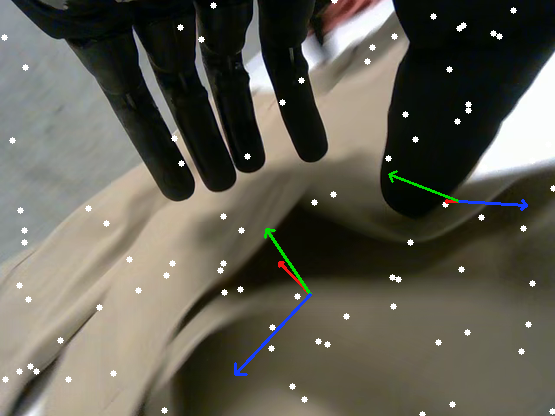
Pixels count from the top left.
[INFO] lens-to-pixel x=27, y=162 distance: 0.598 metres
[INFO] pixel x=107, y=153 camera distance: 0.682 metres
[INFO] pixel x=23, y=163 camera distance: 0.594 metres
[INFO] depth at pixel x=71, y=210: 0.643 metres
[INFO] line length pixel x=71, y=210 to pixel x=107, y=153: 0.132 metres
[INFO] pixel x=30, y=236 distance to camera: 0.603 metres
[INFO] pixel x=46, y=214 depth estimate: 0.617 metres
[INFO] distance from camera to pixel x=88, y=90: 0.658 metres
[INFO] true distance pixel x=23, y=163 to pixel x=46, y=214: 0.097 metres
